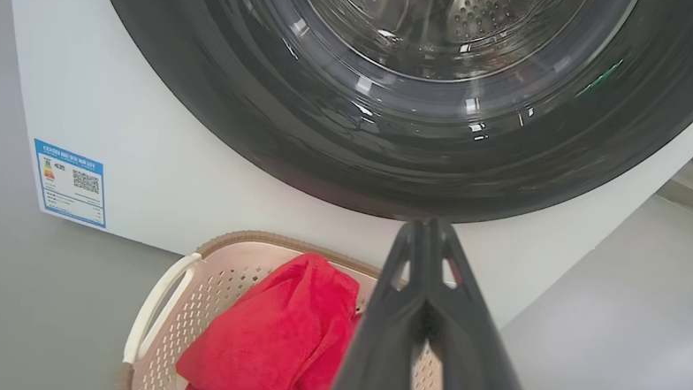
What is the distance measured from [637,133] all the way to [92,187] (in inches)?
21.31

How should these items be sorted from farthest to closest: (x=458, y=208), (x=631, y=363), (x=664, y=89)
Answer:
(x=631, y=363) > (x=458, y=208) > (x=664, y=89)

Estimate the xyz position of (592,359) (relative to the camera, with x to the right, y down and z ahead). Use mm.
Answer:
(414, 283, 682)

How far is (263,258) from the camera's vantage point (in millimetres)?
483

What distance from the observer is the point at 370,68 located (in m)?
0.383

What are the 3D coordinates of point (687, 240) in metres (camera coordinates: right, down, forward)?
(0.945, 0.134, 1.055)

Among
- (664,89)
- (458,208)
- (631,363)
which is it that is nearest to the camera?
(664,89)

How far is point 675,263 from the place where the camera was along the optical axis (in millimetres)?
962

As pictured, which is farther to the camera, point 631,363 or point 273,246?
point 631,363

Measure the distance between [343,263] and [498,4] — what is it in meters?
0.309

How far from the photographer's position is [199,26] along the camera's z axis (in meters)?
0.327

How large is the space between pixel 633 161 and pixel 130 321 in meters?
0.530

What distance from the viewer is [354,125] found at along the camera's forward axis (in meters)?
0.383

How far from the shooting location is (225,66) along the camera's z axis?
0.346 m

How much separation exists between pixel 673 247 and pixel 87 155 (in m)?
1.248

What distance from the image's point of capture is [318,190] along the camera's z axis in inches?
16.20

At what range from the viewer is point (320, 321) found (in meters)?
0.396

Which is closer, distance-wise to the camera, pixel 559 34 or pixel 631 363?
pixel 559 34

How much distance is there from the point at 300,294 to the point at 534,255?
0.258m

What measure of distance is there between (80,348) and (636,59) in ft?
1.889

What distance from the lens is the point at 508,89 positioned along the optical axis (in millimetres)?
356

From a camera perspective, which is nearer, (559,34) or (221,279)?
(559,34)

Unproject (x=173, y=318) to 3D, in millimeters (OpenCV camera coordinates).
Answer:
(-151, 110, 421)
